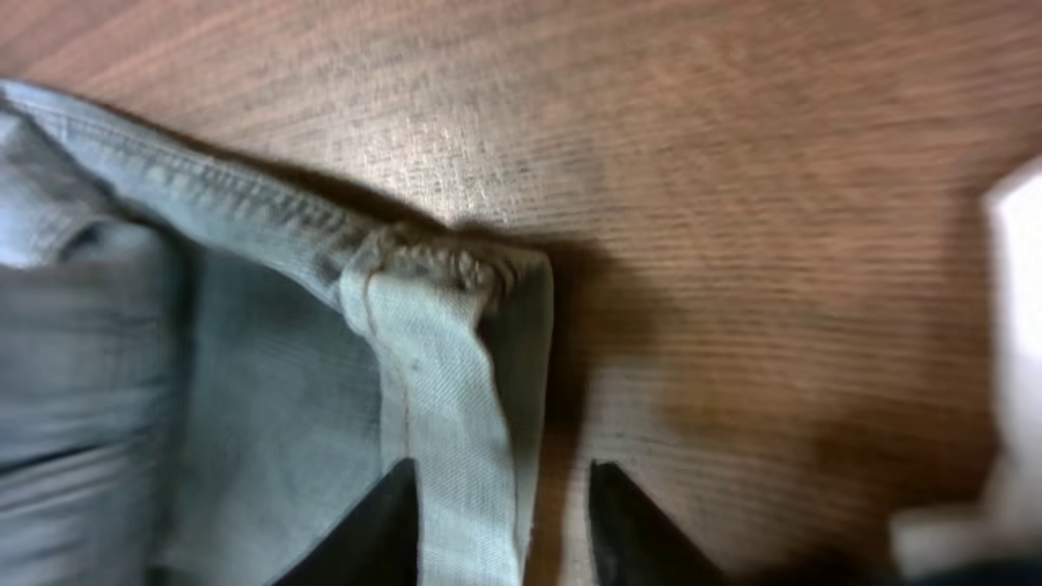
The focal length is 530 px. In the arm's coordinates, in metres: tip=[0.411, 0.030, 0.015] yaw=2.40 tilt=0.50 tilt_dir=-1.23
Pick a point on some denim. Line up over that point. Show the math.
Denim: at (262, 342)
Spot straight below the gripper: (564, 429)
Gap right in the image ≈ -0.091 m
Gap up in the image ≈ 0.008 m
Image right, in the arm's axes = (cos(yaw), sin(yaw)) = (cos(2.40), sin(2.40)) = (-0.737, 0.675)
Image up, in the arm's axes = (-sin(yaw), cos(yaw)) = (-0.675, -0.737)
Move = gap right × image right + gap up × image up = -0.091 × (-0.737, 0.675) + 0.008 × (-0.675, -0.737) = (0.062, -0.067) m
Goal = tip + move = (0.411, 0.030) + (0.062, -0.067) = (0.473, -0.037) m
Length of the move = √(0.062² + (-0.067)²) = 0.091 m
Lined up before the move (within 0.02 m)? 0.091 ≥ 0.02, so no
